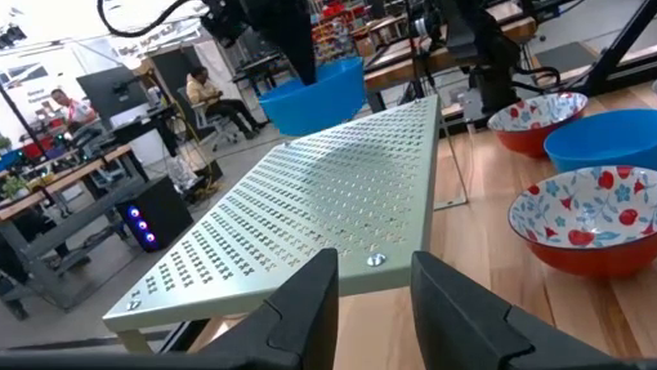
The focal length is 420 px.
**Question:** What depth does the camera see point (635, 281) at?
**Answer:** 301 millimetres

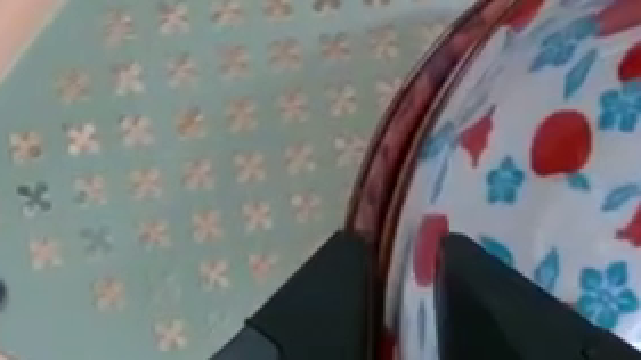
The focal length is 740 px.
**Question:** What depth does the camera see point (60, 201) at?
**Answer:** 156 millimetres

